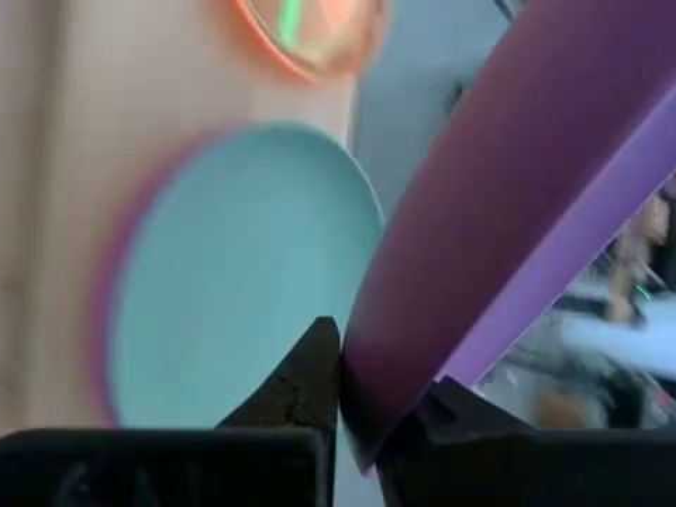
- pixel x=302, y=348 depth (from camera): 8.7 centimetres
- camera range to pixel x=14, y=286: 20.3 centimetres
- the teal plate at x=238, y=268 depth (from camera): 23.4 centimetres
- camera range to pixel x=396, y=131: 202.5 centimetres
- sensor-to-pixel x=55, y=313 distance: 17.8 centimetres
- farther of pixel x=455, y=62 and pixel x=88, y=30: pixel x=455, y=62
